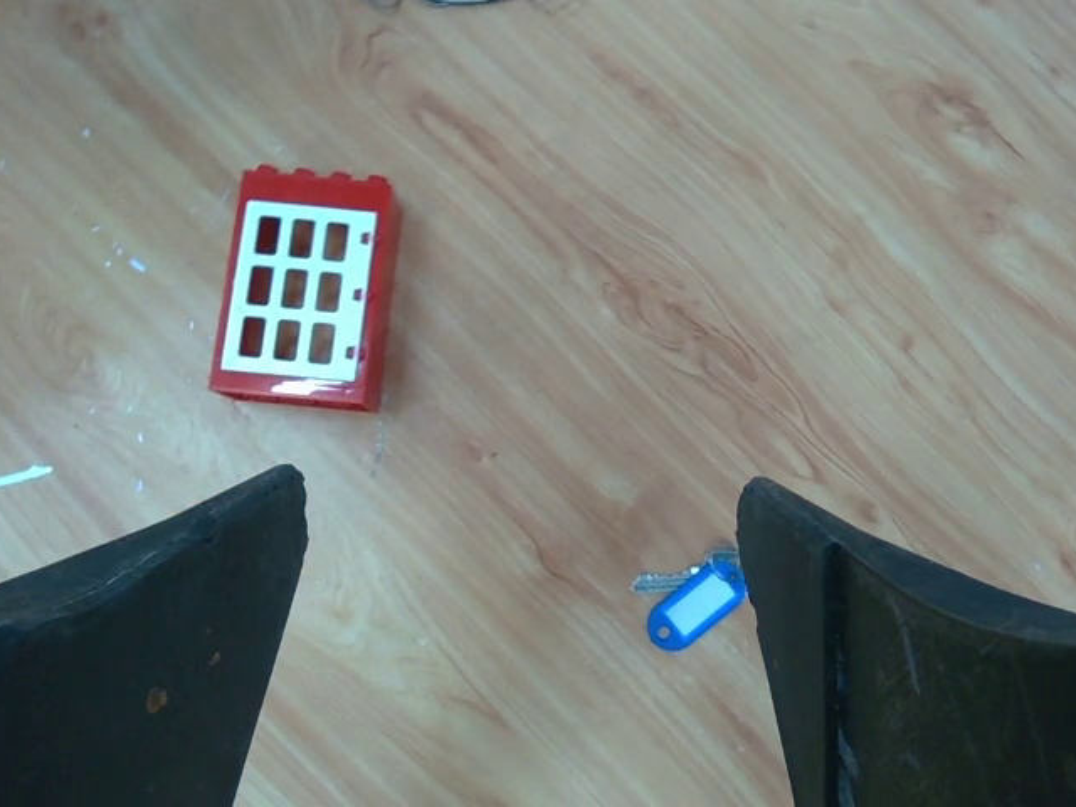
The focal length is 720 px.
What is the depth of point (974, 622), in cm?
6.7
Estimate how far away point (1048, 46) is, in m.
0.37
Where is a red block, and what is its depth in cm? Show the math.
Position in the image: (301, 340)
Endpoints: (294, 402), (319, 177)
Size in the image = √((319 - 294)² + (402 - 177)²) = 226 px
Physical size ≈ 9.7 cm
Depth = focal length · physical size / size in the image = 720 · 9.7 / 226 = 30.9 cm
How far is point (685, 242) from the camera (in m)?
0.34
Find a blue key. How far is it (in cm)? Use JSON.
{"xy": [706, 597], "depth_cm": 31.7}
